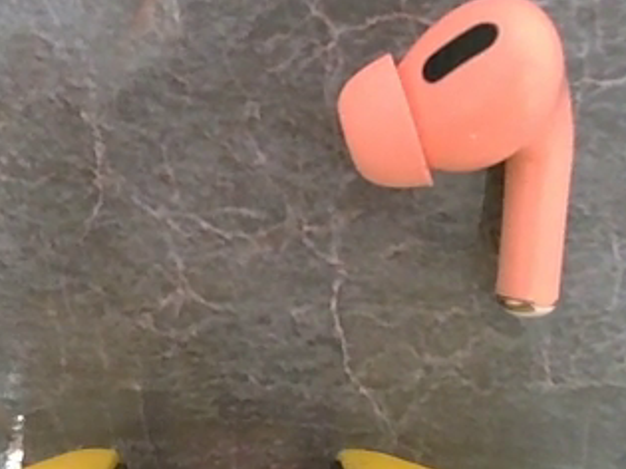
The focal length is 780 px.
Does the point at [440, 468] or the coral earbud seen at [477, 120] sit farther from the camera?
point at [440, 468]

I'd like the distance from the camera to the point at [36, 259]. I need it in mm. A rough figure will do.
88

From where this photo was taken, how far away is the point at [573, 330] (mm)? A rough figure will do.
91

